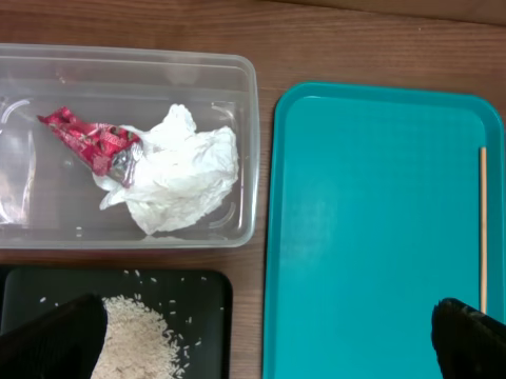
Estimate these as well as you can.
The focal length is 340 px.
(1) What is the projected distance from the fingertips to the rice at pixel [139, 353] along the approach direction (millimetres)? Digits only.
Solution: 195
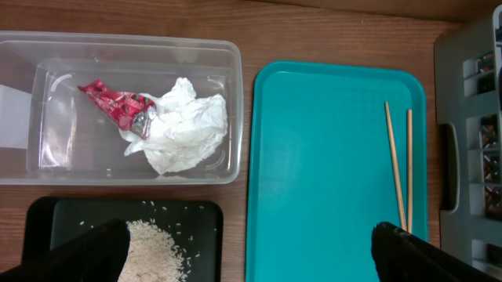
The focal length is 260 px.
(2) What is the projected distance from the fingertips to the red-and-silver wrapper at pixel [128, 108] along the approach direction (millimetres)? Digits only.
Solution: 270
